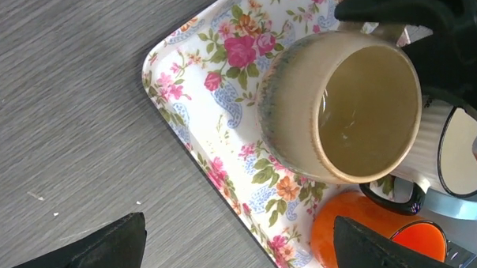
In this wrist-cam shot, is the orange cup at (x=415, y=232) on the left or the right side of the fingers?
right
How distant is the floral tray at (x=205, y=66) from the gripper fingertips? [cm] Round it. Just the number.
14
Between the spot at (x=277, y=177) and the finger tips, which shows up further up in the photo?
The spot at (x=277, y=177).
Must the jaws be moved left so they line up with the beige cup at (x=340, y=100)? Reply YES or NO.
NO.
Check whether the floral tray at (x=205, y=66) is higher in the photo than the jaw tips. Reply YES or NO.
YES.
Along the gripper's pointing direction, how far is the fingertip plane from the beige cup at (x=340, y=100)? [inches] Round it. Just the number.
5
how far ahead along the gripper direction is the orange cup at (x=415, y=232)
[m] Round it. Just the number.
0.06
